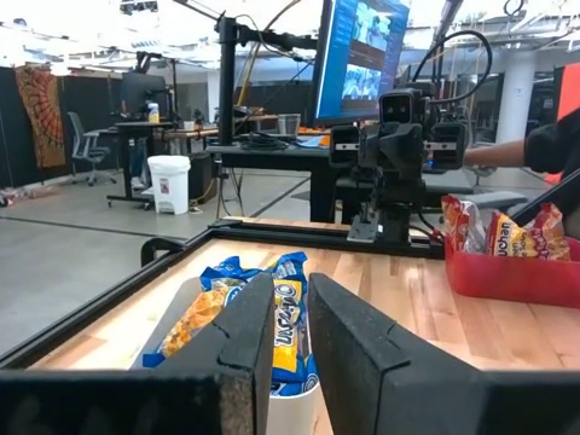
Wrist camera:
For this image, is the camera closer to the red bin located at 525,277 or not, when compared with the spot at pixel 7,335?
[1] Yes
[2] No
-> [1]
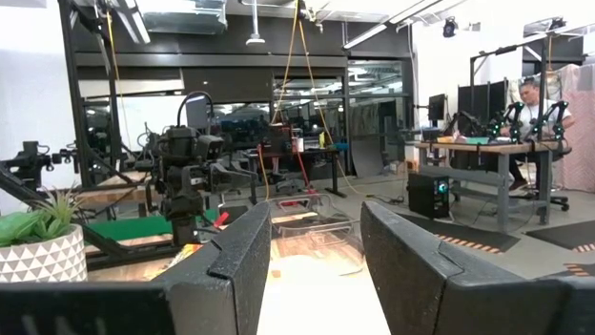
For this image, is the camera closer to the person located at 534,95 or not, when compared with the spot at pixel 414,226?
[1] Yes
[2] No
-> [2]
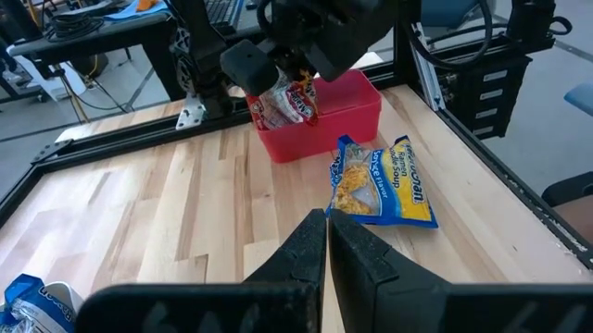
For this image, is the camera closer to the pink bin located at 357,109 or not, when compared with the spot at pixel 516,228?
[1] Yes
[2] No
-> [2]
